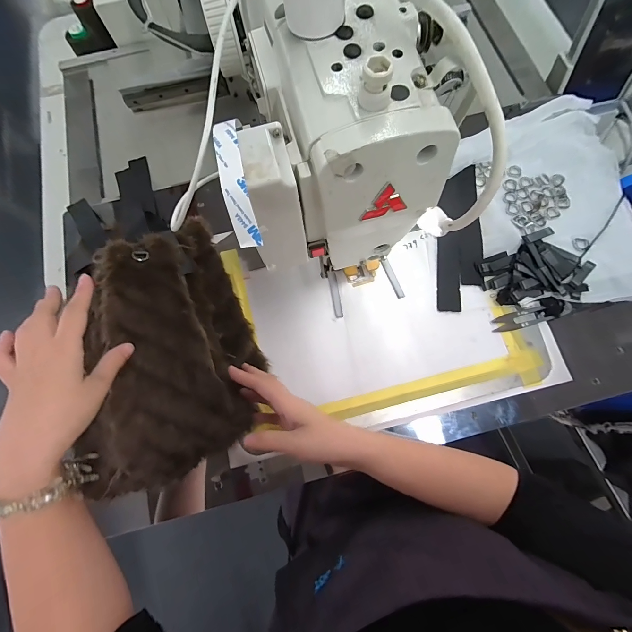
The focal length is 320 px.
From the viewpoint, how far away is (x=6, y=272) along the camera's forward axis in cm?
164.4

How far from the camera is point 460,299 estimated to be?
42.5 cm

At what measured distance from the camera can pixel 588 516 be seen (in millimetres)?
274

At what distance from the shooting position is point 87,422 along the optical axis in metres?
0.258

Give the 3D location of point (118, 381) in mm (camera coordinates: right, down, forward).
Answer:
(-209, 70, 335)

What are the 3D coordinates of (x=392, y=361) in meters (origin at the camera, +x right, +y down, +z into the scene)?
(0.100, 0.059, 0.412)

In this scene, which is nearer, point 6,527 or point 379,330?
point 6,527

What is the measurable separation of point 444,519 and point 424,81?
0.377 m

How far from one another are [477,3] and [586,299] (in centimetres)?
58.6

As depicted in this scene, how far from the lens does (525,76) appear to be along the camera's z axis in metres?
0.571

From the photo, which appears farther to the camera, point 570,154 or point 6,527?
point 570,154

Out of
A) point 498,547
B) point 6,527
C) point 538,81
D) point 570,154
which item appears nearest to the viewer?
point 6,527

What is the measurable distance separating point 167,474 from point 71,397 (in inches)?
5.93

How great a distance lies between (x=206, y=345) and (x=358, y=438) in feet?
0.642

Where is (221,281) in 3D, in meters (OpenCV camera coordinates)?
(-0.130, -0.048, 0.433)

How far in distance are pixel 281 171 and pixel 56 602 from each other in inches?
14.38

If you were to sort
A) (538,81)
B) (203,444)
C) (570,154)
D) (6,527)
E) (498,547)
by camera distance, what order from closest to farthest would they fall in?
1. (6,527)
2. (498,547)
3. (203,444)
4. (570,154)
5. (538,81)

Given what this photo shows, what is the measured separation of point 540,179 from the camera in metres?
0.464

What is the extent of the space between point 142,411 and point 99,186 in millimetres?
396

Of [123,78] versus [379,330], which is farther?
[123,78]

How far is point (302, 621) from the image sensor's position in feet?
0.784

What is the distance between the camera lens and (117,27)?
0.552m

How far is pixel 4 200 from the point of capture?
166.1cm
